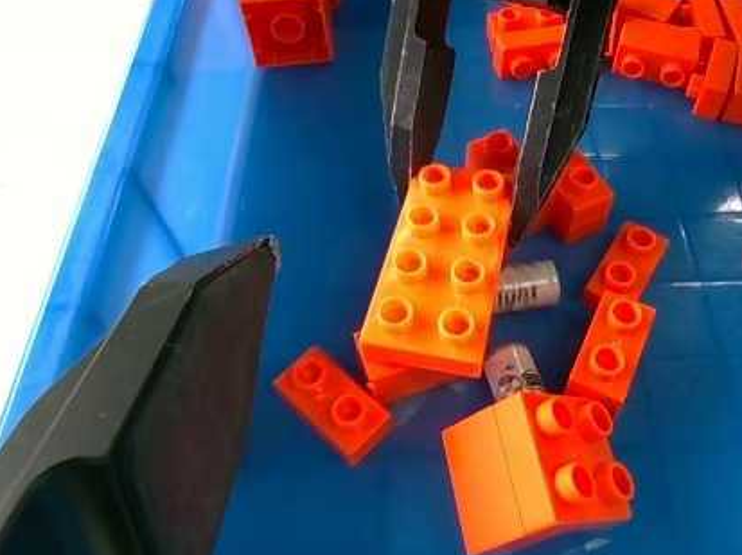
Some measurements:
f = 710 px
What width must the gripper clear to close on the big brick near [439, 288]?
approximately 1.1 inches
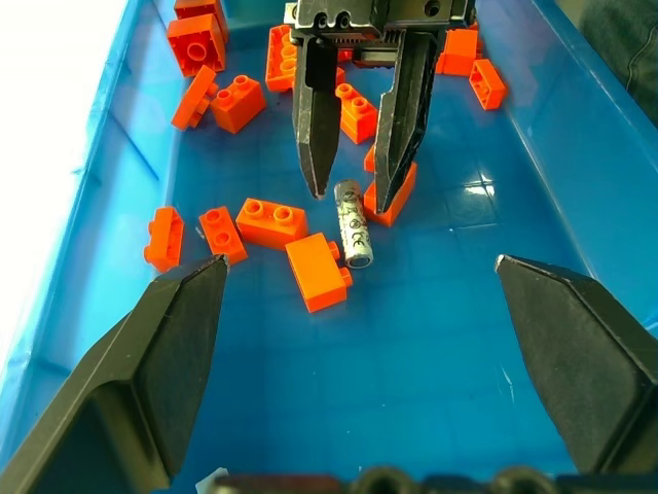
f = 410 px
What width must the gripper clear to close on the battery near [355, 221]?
approximately 0.5 inches
